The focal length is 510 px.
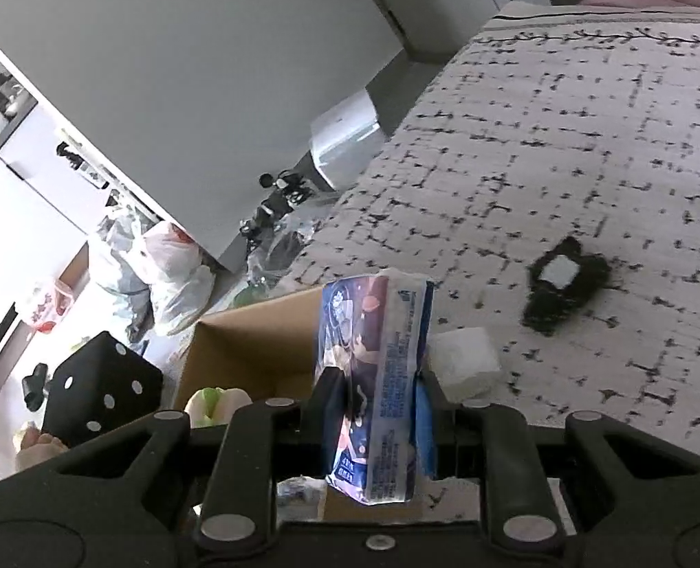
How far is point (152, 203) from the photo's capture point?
129.1 centimetres

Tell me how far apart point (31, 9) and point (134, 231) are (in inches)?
27.19

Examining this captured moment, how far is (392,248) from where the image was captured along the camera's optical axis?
0.440 meters

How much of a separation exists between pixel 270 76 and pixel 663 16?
1148 mm

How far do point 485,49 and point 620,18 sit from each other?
15.7 cm

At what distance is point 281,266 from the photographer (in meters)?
1.207

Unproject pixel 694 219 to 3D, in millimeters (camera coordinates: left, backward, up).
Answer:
(-224, -278, 40)

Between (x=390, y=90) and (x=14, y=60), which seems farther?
(x=390, y=90)

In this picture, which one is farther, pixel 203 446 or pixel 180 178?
pixel 180 178

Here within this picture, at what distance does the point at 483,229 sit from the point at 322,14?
4.078 ft

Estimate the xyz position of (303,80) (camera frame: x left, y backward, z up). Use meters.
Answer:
(0.140, -1.403, 0.589)

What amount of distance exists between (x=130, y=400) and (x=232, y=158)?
27.62 inches

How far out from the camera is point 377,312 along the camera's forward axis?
0.137 metres

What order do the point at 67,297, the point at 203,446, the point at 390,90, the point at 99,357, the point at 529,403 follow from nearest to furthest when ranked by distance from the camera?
1. the point at 203,446
2. the point at 529,403
3. the point at 99,357
4. the point at 390,90
5. the point at 67,297

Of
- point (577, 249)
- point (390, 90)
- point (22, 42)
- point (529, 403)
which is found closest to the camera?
point (529, 403)

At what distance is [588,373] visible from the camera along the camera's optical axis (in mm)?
280

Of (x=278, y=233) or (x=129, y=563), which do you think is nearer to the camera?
(x=129, y=563)

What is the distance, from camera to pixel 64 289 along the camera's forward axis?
7.004 feet

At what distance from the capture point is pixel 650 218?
30.3cm

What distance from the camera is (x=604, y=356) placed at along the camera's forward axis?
0.280 m

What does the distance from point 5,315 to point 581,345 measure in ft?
10.147

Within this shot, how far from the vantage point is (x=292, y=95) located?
4.599ft

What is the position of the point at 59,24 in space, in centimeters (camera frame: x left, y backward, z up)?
(70.9, -97.1, 60.6)
